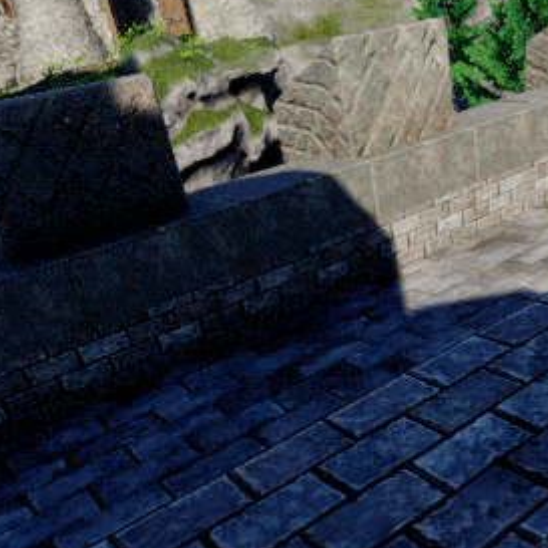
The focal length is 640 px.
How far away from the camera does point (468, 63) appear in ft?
130

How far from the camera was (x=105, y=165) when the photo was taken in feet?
16.5

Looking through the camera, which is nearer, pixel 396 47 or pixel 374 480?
pixel 374 480

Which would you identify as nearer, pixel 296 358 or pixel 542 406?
pixel 542 406

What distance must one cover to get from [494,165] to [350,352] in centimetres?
308

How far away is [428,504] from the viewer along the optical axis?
5.23 ft

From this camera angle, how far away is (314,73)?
245 inches

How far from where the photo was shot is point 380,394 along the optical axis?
218 cm

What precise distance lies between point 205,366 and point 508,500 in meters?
3.77

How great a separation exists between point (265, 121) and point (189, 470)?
954 inches

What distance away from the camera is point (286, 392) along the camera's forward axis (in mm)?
4454

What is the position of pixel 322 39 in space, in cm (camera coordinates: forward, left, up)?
(4315, -339, 1416)

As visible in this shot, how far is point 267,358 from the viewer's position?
16.4ft

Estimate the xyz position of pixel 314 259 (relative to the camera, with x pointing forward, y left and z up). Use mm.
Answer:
(5753, -381, 91)

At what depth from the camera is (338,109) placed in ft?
19.9

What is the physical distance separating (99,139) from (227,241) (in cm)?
112

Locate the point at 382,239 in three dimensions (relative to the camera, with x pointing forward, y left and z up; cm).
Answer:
(611, -105, 29)

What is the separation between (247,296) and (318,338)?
2.37 feet

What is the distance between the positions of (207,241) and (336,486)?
3.60 meters

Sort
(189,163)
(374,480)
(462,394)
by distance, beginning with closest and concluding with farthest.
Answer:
1. (374,480)
2. (462,394)
3. (189,163)

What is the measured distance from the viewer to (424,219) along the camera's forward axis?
20.8 feet

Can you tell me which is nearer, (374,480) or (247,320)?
(374,480)

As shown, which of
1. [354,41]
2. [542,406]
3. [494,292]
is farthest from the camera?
[354,41]
